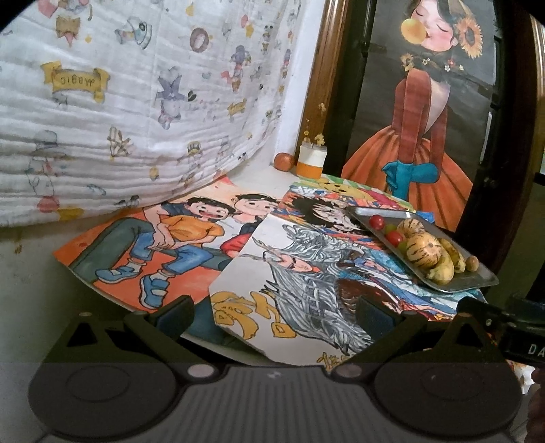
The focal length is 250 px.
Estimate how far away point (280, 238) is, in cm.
31.3
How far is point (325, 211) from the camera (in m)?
0.481
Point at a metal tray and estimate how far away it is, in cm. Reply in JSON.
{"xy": [483, 277], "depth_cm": 32.1}
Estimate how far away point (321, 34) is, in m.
0.632
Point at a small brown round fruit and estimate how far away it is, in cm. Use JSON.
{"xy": [284, 160], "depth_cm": 75.1}
